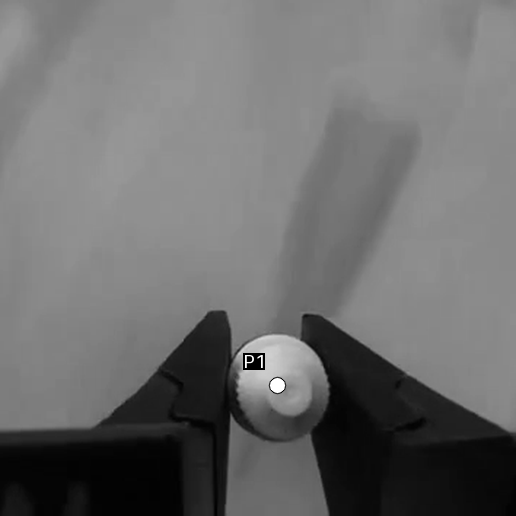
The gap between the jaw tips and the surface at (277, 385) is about 0.039 metres.
